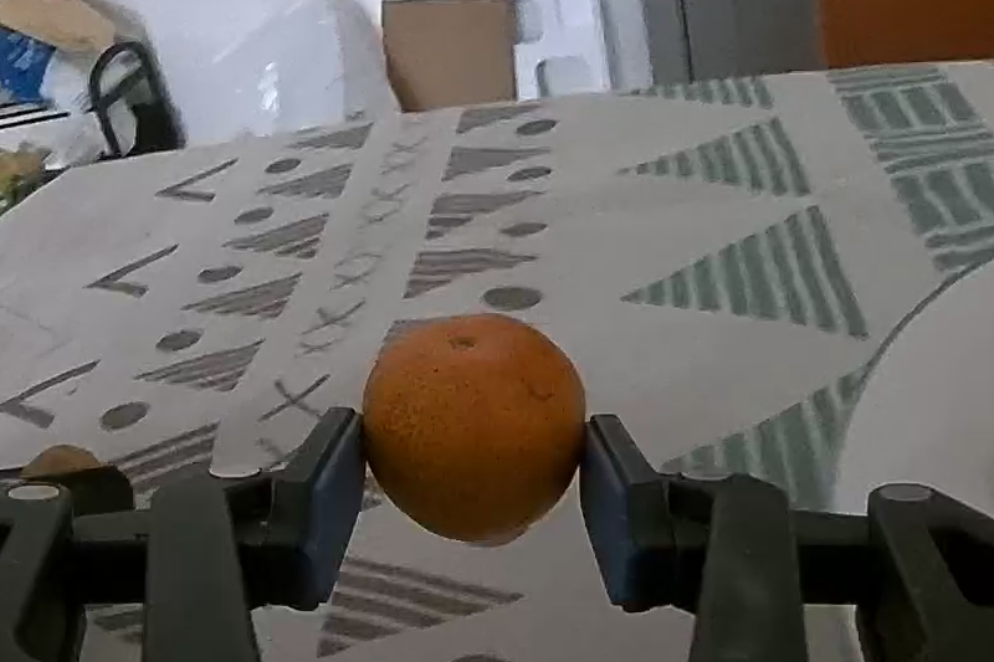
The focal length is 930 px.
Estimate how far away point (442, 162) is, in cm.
42.3
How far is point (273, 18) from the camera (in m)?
1.772
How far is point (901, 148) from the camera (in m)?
0.343
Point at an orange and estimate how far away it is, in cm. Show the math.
Position in the image: (475, 406)
Edges: (364, 428), (583, 428)
Span in the image = 583 - 364 = 219 px
True span ≈ 3.0 cm
Depth = focal length × true span / span in the image = 930 × 3.0 / 219 = 12.7 cm
